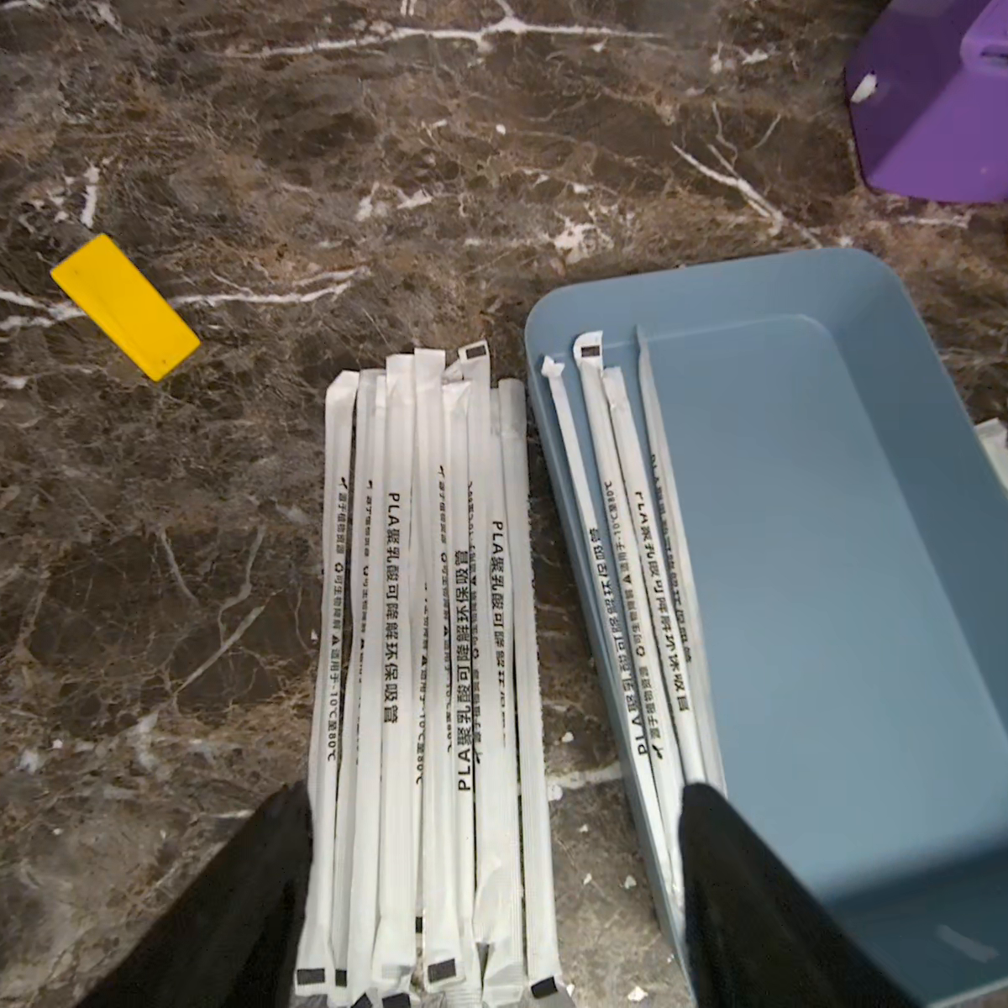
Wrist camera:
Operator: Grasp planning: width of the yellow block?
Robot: roughly 1.2 in
